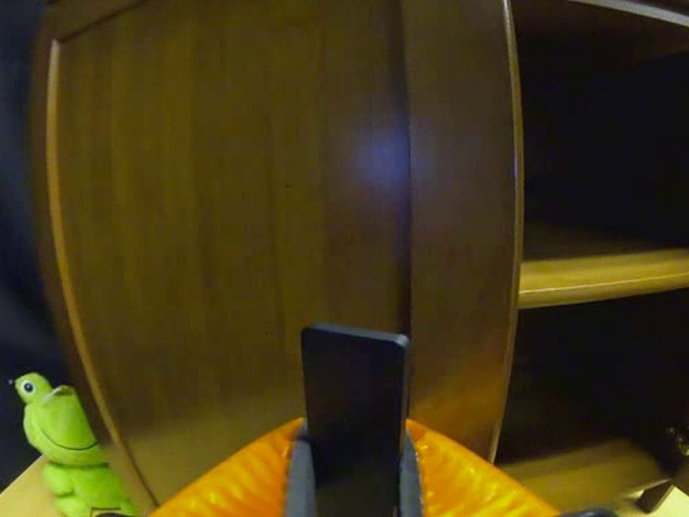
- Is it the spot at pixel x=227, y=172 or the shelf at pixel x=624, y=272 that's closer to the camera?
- the spot at pixel x=227, y=172
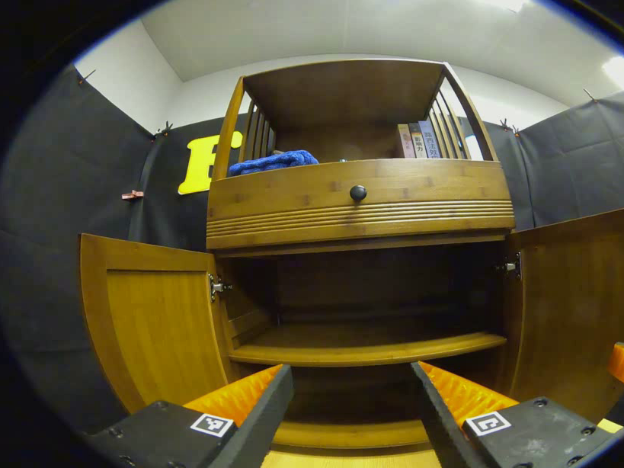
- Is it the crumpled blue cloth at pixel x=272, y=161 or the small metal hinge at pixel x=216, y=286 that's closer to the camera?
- the small metal hinge
